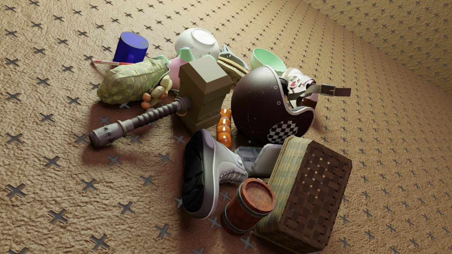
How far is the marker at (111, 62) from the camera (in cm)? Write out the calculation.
Opposite edges: (91, 60), (131, 64)
Physical span across the view ≈ 10.9 cm
Apparent span = √((131 - 91)² + (64 - 60)²) = 40 px
Focal length ≈ 320 px
Distance from the camera = focal length · physical span / apparent span = 320 · 10.9 / 40 = 87.2 cm
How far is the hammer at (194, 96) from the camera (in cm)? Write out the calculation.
Opposite edges: (93, 147), (214, 59)
Physical span across the view ≈ 34.8 cm
Apparent span = √((214 - 93)² + (147 - 59)²) = 150 px
Distance from the camera = focal length · physical span / apparent span = 320 · 34.8 / 150 = 74.2 cm
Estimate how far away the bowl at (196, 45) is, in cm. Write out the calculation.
Opposite edges: (174, 44), (218, 44)
Physical span across the view ≈ 14.7 cm
Apparent span = 218 - 174 = 44 px
Distance from the camera = focal length · physical span / apparent span = 320 · 14.7 / 44 = 106.9 cm
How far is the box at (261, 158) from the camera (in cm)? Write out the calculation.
Opposite edges: (234, 152), (281, 152)
Physical span across the view ≈ 13.1 cm
Apparent span = 281 - 234 = 47 px
Distance from the camera = focal length · physical span / apparent span = 320 · 13.1 / 47 = 89.2 cm
